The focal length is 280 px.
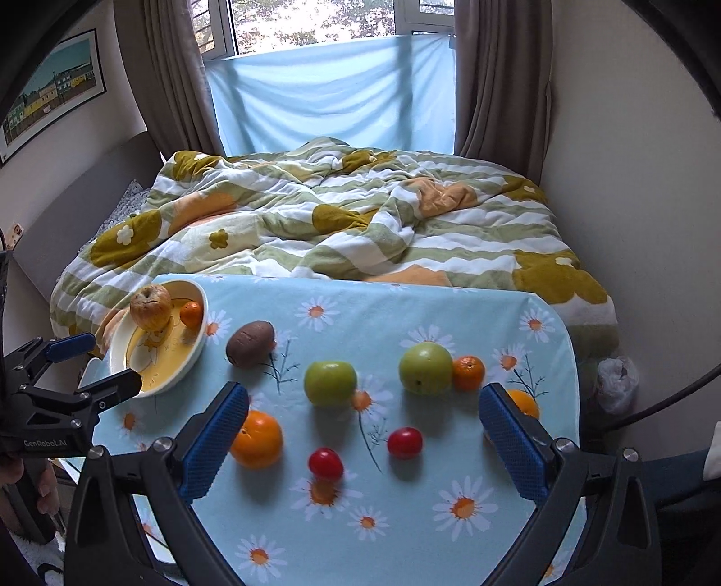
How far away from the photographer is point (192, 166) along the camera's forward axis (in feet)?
2.79

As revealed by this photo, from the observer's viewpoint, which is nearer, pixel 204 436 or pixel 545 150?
pixel 204 436

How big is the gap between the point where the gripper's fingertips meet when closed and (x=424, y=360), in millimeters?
131

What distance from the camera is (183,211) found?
2.493 ft

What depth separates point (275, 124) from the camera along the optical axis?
3.999ft

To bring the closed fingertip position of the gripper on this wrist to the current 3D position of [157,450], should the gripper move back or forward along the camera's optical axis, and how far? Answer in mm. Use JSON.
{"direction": "back", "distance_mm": 69}

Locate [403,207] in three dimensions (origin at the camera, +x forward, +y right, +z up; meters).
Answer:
(0.709, 0.116, 0.272)

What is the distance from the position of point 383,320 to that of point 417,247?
41.8 centimetres

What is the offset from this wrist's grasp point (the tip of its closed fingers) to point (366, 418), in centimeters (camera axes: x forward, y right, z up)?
(13.2, 0.4, -7.3)

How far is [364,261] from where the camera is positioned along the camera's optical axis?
597mm

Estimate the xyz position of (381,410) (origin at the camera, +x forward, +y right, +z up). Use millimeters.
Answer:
(265, 21, -102)

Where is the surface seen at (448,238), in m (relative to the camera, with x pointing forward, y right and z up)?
(0.705, 0.234, 0.188)

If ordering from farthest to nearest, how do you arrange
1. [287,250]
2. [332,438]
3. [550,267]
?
[287,250], [550,267], [332,438]

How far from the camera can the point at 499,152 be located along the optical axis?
104.9 centimetres

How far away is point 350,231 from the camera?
63.9 centimetres

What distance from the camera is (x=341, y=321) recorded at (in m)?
0.34

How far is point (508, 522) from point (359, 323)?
28.1 centimetres

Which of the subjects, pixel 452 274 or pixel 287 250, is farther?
pixel 287 250

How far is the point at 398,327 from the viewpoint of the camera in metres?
0.33

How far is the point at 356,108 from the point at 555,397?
1441 mm

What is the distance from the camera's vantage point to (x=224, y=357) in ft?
1.03

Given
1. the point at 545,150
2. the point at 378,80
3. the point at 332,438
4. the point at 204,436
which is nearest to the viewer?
the point at 204,436

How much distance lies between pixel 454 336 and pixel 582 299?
331 mm

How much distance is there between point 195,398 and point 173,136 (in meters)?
1.54

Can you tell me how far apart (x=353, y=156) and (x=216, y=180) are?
0.55 meters

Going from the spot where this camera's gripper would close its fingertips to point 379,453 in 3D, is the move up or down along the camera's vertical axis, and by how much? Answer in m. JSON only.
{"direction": "down", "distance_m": 0.101}
